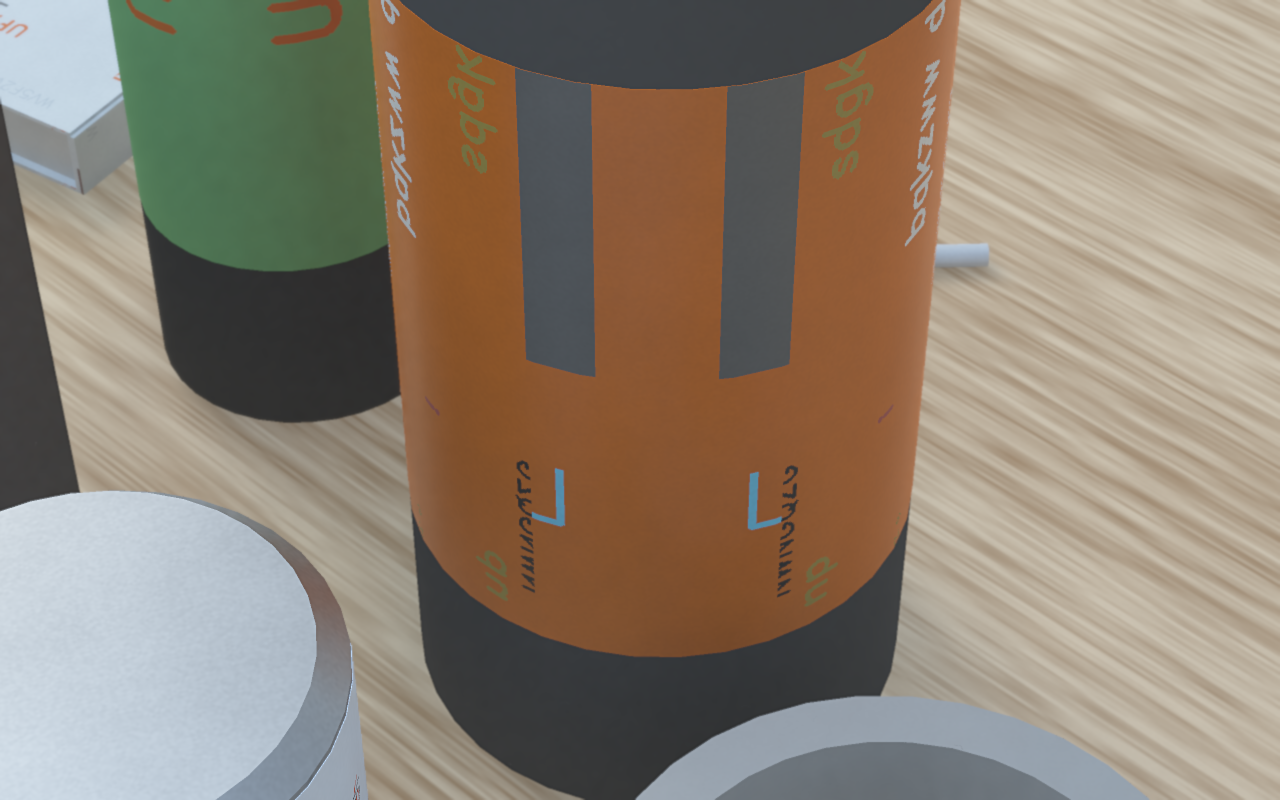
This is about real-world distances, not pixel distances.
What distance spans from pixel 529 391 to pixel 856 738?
0.244ft

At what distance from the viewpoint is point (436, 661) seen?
0.48m

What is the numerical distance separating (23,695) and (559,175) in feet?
0.34

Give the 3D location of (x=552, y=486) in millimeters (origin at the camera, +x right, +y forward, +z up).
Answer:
(-14, 418, -13)

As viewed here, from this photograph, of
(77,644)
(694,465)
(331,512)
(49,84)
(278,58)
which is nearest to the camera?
(77,644)

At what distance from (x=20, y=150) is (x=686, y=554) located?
0.783ft

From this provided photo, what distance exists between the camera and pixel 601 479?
1.357 feet

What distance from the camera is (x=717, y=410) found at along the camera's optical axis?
1.323ft

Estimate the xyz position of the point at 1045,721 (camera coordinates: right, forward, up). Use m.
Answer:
(0.072, 0.482, -0.057)

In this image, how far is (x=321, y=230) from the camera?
1.657 feet

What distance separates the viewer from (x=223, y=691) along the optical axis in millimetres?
328

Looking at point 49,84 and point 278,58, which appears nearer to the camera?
point 278,58

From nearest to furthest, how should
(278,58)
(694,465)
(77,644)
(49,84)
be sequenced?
(77,644)
(694,465)
(278,58)
(49,84)

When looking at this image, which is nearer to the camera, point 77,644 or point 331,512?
point 77,644

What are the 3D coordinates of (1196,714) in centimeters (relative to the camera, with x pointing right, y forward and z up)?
(10.0, 48.3, -5.6)

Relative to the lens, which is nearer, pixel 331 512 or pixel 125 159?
pixel 331 512

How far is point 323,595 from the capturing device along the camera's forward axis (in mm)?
343

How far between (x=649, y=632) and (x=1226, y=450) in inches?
5.97

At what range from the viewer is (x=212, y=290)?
51.8cm

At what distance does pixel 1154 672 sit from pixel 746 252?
151mm

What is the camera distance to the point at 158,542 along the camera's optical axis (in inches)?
13.63

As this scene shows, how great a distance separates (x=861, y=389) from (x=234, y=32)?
0.442 feet

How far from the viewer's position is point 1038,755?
0.41m
